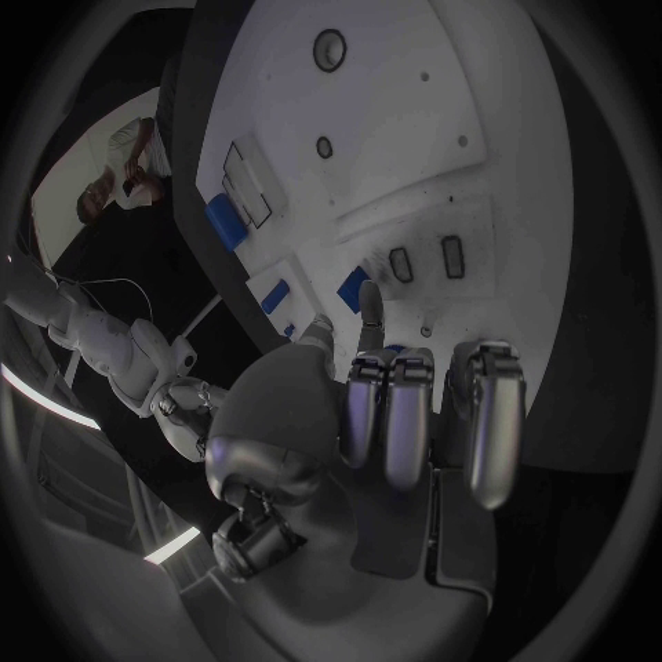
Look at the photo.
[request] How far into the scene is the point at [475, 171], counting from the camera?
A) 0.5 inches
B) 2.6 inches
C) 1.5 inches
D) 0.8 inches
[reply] B
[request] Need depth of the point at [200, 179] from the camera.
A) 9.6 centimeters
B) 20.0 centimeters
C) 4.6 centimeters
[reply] B
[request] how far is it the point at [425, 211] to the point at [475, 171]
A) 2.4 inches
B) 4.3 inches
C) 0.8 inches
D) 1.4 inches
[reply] D
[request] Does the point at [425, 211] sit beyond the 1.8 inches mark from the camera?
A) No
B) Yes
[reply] B
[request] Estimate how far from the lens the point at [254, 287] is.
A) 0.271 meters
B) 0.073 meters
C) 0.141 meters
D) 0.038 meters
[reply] A
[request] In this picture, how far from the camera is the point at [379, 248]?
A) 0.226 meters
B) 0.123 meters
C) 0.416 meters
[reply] B
